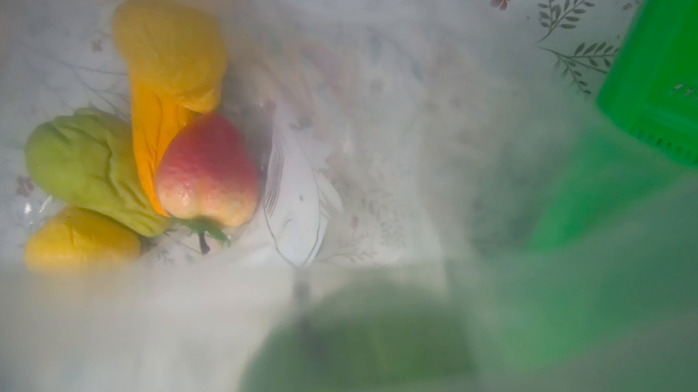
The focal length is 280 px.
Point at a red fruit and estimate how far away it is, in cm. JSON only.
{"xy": [204, 179], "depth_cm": 17.1}
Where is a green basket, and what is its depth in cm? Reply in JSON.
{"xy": [692, 88], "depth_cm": 17.3}
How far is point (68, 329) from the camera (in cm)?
23.8
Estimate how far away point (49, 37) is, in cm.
24.6
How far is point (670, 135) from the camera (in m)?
0.191
